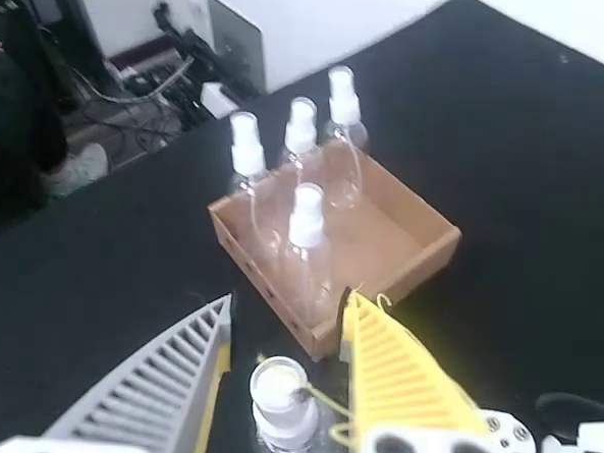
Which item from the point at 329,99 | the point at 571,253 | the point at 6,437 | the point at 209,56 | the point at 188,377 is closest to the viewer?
the point at 188,377

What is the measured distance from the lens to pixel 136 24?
5.707 feet

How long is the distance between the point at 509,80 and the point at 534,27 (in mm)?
119

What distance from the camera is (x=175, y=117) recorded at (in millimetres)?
1609

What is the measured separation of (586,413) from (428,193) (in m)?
0.233

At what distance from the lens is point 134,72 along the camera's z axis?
1.779 m

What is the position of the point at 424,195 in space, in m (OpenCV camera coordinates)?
(0.127, -0.032, 0.487)

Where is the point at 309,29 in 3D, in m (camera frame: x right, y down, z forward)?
(0.016, -0.454, 1.059)

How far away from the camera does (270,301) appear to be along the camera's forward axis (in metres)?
0.405

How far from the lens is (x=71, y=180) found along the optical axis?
4.421 feet

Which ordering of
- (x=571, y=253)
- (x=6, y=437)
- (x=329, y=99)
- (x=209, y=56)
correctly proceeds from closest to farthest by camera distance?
1. (x=6, y=437)
2. (x=571, y=253)
3. (x=329, y=99)
4. (x=209, y=56)

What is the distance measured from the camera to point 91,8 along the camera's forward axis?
5.379 ft

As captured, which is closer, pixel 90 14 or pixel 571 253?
pixel 571 253

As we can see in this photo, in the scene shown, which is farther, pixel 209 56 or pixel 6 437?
pixel 209 56

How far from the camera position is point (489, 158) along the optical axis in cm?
51.4

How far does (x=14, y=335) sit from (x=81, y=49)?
1.684 meters

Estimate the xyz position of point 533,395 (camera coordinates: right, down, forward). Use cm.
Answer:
(18.0, 13.1, 37.1)

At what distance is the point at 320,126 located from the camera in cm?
55.3

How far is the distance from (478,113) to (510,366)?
303 mm

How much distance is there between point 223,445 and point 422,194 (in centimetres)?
30.4

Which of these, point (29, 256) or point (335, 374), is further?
point (29, 256)

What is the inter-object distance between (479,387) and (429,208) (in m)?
0.154

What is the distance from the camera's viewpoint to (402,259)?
447 mm
